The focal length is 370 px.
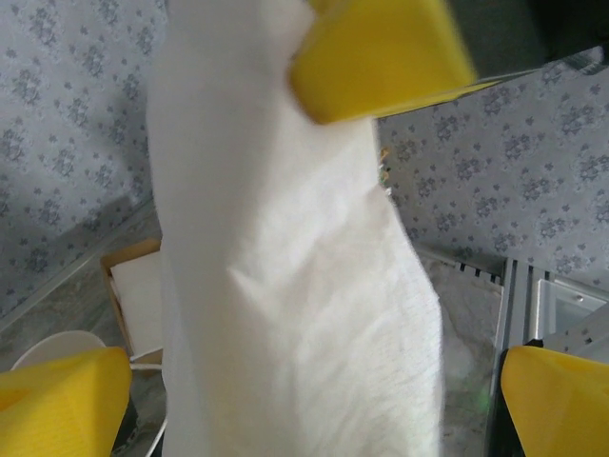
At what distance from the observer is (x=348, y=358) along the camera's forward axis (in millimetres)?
93

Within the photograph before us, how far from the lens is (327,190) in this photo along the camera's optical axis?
0.314 feet

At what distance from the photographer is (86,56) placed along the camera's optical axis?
1.934 feet

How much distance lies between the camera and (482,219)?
717 millimetres

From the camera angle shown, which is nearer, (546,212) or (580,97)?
(580,97)

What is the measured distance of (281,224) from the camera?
0.09 m

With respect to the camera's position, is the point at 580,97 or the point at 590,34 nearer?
the point at 590,34

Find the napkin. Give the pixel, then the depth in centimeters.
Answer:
[285, 286], 8.8 centimeters

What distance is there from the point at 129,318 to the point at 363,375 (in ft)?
1.87

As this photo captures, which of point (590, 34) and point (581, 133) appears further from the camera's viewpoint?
point (581, 133)

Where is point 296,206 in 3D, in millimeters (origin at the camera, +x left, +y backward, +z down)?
(3, -89, -5)

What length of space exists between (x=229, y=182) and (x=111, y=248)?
720 mm

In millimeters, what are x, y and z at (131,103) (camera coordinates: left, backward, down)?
(336, -701, -238)

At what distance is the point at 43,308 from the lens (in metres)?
0.61

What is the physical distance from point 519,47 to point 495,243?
0.72 meters

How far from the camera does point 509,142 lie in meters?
0.60

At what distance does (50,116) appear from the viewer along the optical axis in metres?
0.57

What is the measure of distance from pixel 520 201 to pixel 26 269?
2.819 feet
